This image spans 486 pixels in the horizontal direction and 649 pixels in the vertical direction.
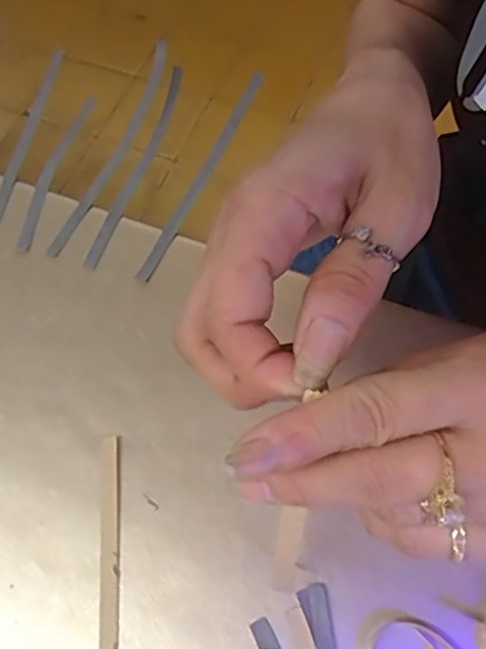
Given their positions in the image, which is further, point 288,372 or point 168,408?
point 168,408

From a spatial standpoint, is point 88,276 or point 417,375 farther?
point 88,276

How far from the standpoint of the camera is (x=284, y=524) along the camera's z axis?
12.44 inches

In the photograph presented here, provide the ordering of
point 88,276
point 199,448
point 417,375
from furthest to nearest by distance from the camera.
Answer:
point 88,276, point 199,448, point 417,375

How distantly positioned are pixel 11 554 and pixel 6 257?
0.178 metres

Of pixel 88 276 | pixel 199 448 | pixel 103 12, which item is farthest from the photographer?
pixel 103 12

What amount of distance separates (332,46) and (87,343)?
4.583 feet

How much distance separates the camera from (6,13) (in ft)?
4.724

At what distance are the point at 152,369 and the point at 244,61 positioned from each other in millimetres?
1347

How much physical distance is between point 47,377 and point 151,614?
13.9 centimetres

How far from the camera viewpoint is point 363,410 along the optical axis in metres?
0.172

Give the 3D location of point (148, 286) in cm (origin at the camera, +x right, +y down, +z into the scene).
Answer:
(-5.8, -2.3, 37.6)

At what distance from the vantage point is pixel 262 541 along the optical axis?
1.030 feet

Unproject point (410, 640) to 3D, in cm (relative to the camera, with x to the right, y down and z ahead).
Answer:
(7.7, 14.4, 28.7)

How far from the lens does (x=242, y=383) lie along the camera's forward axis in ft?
0.650

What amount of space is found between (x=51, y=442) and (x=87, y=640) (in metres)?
0.100

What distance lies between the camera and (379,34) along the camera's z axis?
335 millimetres

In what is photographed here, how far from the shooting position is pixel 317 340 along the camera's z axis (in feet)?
0.603

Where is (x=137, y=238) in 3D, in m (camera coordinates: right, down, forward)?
(-0.068, -0.055, 0.394)

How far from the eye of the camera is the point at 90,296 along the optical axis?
1.232ft

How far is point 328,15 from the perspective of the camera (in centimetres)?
157.3

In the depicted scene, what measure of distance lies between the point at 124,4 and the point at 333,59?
0.543 metres

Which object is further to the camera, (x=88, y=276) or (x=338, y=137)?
(x=88, y=276)
